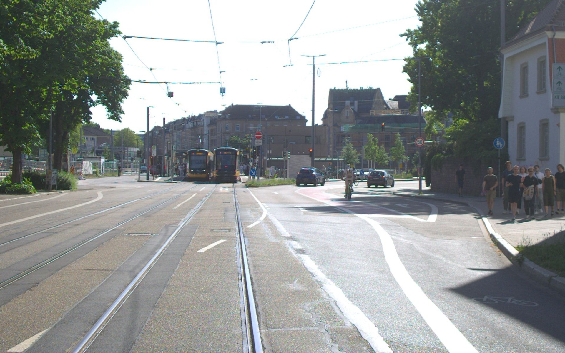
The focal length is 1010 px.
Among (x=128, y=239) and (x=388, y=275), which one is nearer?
(x=388, y=275)

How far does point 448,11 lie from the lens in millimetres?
68822

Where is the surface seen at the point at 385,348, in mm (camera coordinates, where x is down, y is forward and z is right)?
(1466, 8469, 883)

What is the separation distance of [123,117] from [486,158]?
24.0 metres

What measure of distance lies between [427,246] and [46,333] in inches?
524

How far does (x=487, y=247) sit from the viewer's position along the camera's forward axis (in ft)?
72.2

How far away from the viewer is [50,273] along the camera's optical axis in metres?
14.1

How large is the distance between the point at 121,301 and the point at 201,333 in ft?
8.00

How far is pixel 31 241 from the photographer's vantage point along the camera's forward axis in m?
19.8

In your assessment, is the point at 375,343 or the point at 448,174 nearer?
the point at 375,343

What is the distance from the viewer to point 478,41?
6506cm

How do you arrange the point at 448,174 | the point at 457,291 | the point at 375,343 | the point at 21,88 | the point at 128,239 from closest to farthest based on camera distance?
the point at 375,343
the point at 457,291
the point at 128,239
the point at 21,88
the point at 448,174

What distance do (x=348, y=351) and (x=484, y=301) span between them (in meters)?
4.32

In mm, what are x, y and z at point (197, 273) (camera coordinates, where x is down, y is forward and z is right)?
(1419, 14372, -1191)

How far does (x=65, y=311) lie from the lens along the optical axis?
10.5m

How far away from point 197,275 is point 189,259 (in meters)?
2.45

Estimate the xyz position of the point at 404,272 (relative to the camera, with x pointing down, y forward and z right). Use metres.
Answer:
(1.53, 15.63, 1.92)

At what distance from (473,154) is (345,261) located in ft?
146

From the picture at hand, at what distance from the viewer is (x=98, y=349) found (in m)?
8.45

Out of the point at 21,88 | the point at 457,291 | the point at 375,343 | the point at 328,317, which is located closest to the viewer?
the point at 375,343

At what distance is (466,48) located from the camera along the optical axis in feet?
214

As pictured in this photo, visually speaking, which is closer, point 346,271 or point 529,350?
point 529,350

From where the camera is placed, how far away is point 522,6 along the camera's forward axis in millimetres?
68464
